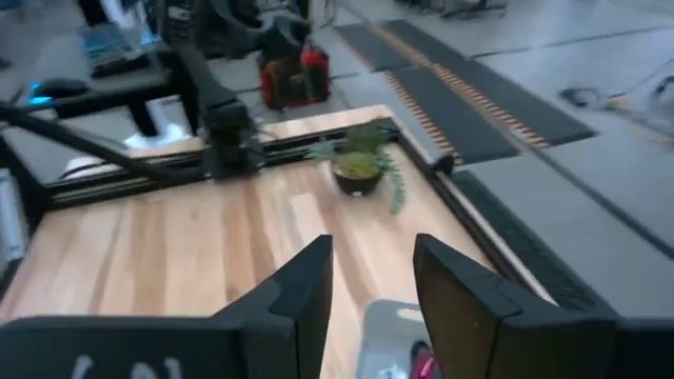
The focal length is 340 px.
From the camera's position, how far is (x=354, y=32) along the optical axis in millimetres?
4052

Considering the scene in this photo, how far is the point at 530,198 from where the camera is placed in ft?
6.204

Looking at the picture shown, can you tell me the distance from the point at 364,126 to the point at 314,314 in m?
0.601

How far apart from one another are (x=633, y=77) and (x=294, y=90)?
3.001 metres

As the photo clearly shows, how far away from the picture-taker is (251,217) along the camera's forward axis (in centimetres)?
62.4

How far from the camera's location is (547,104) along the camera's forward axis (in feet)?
8.809

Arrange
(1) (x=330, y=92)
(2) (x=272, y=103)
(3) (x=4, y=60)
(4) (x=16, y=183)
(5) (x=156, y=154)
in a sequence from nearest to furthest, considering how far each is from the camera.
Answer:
(4) (x=16, y=183), (5) (x=156, y=154), (2) (x=272, y=103), (1) (x=330, y=92), (3) (x=4, y=60)

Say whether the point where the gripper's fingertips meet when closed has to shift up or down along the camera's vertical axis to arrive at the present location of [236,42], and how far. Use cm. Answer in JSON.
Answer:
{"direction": "up", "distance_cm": 18.3}

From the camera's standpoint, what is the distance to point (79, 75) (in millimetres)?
933

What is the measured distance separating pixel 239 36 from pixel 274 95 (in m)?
2.142

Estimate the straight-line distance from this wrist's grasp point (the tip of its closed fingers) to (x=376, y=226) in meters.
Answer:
0.496

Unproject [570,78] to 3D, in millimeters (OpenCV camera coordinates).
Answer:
(2048, -1008, 3025)

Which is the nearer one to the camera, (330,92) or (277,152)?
(277,152)

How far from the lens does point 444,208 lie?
0.632m

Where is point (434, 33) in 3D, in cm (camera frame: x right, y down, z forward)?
(108.4, -184.4, 396.6)

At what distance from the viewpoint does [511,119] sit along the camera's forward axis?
2531 mm

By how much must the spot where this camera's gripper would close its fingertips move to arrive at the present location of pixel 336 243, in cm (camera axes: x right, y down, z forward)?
(-1.9, 7.0, 46.5)

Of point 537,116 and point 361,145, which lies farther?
point 537,116

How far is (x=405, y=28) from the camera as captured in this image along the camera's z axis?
4108mm

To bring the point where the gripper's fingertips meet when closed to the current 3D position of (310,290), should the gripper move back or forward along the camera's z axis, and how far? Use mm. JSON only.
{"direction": "back", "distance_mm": 40}

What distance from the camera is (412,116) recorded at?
2.585 m

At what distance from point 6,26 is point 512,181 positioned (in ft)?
18.973

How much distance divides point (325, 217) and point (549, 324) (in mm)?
571

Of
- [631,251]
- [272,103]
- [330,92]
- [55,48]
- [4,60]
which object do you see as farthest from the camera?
[4,60]

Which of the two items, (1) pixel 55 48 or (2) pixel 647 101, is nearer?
(1) pixel 55 48

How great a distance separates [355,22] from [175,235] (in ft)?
14.317

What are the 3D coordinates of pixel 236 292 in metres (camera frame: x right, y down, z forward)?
(-0.157, 0.151, 0.508)
